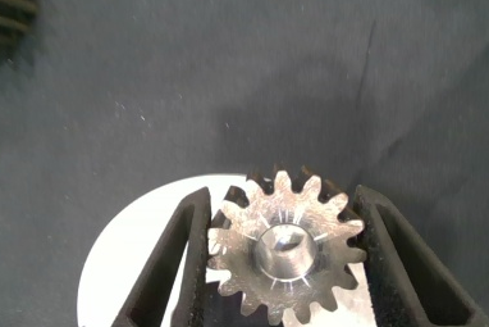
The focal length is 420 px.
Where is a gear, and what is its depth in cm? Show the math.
Pixel: (284, 260)
Opposite edges: (282, 170), (289, 308)
Apparent size = √((289 - 282)² + (308 - 170)²) = 138 px
Actual size ≈ 3.7 cm
Distance = focal length · actual size / apparent size = 420 · 3.7 / 138 = 11.3 cm
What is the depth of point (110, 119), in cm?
17.4
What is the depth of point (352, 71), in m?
0.155
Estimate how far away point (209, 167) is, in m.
0.172
